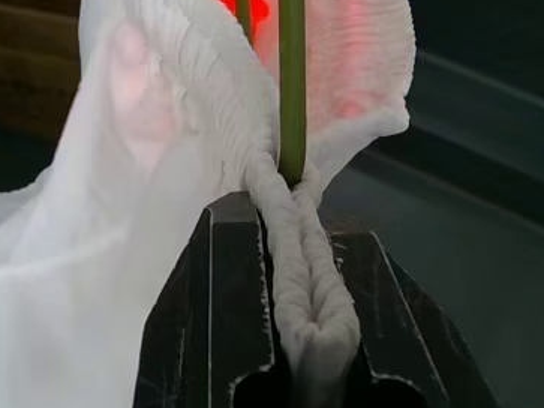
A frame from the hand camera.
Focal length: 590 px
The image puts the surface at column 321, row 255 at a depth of 3in.
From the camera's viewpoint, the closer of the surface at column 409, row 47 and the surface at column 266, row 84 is the surface at column 266, row 84.
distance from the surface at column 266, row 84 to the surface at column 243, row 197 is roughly 1in
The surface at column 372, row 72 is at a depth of 5in.
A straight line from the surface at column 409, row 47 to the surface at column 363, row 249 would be 3in long.
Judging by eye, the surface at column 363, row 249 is 3in from the camera.
